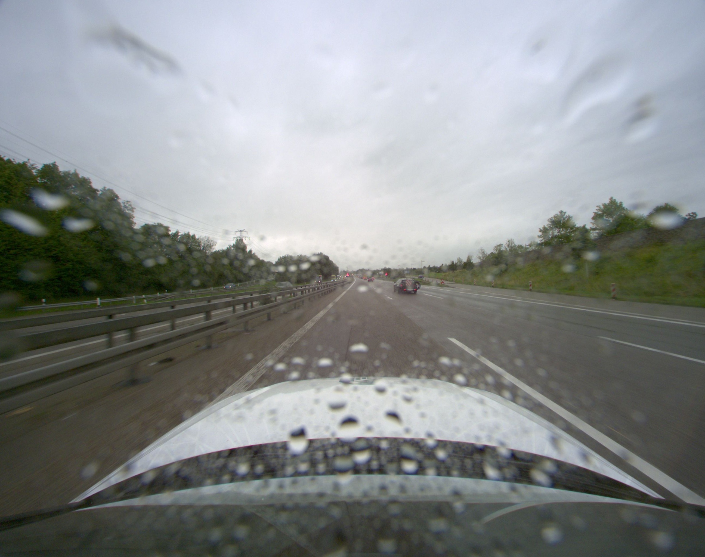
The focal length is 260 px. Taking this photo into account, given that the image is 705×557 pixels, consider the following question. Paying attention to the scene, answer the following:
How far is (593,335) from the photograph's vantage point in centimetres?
645

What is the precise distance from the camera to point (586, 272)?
88.5ft

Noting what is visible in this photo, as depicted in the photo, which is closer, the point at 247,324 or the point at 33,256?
the point at 247,324

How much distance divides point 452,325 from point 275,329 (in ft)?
18.0

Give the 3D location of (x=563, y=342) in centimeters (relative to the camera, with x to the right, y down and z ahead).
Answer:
(457, 144, 586)

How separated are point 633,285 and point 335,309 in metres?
23.1

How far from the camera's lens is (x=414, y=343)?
6.07 metres

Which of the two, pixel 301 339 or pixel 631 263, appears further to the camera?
pixel 631 263

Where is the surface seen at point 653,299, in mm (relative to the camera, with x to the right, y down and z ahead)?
(16752, 1280, 14935)

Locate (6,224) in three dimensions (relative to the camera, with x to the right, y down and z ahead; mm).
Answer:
(-32941, -4823, 24749)

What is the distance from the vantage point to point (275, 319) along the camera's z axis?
1002cm

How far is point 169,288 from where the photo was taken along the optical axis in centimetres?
5262

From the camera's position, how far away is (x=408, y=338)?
6633 millimetres

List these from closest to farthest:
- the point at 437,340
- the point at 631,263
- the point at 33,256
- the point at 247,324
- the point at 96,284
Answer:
the point at 437,340 < the point at 247,324 < the point at 631,263 < the point at 33,256 < the point at 96,284

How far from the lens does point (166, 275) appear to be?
5197cm

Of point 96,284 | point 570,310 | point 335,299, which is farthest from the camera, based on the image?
point 96,284

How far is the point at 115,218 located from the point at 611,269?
196ft

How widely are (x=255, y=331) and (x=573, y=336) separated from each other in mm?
8471

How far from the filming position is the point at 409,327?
7.99 meters

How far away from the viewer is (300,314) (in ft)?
38.4

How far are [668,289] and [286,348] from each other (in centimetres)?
2536

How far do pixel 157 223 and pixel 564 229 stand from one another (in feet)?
278
